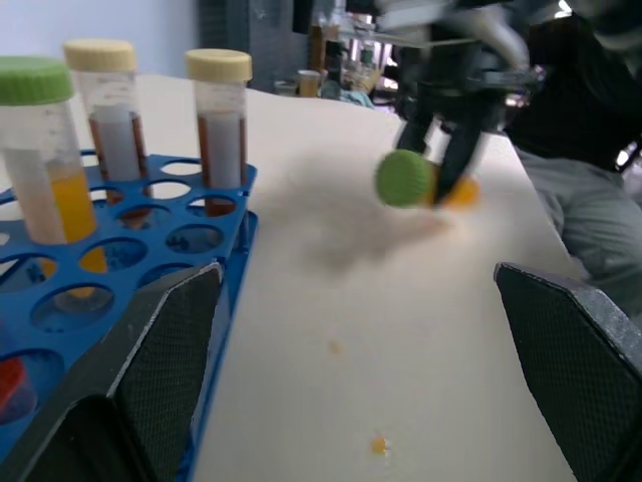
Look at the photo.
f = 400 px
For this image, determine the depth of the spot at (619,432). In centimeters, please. The camera is 6.0 cm from the spot at (619,432).
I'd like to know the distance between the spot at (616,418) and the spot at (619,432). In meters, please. I get 0.002 m.
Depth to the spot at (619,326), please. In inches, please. The camera is 2.6 in from the spot at (619,326).
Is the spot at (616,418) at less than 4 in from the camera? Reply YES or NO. YES
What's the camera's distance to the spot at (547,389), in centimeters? 7.9 cm, roughly.
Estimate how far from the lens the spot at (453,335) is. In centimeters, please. It's roughly 21.7 cm from the lens.
